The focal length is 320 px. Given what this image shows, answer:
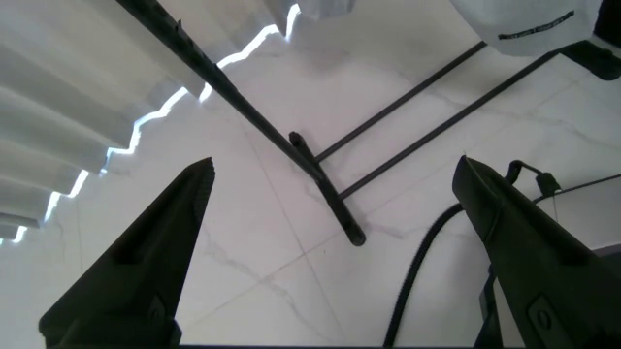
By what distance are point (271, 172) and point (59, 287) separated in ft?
3.066

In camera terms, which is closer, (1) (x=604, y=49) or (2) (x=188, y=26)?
(1) (x=604, y=49)

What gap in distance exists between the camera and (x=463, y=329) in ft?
2.261

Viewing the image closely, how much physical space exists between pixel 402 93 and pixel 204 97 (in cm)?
78.2

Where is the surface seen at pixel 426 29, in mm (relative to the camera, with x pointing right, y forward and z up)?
(378, 1006, 467)

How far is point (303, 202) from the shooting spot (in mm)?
946

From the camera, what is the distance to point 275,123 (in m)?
1.096

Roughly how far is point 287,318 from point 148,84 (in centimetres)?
103.5

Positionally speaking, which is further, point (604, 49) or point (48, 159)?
point (48, 159)

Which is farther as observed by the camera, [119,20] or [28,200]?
[28,200]

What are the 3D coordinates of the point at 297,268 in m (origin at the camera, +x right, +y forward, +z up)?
(-0.028, 0.879, -0.255)

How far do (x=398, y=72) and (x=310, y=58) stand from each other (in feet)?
1.088

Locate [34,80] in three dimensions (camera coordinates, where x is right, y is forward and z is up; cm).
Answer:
(-89.5, 103.6, 31.2)

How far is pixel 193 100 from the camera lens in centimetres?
130.9

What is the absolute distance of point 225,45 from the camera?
1.293 m

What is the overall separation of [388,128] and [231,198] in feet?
1.795

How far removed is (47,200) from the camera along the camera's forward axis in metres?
1.345

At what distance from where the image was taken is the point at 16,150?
1.149 meters

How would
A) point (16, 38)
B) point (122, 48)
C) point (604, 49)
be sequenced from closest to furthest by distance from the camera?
point (604, 49)
point (16, 38)
point (122, 48)

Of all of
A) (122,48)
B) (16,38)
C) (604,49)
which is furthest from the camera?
(122,48)

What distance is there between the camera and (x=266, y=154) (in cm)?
106.4

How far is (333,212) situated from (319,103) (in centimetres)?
38.9

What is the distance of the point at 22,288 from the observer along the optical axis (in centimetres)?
125.9
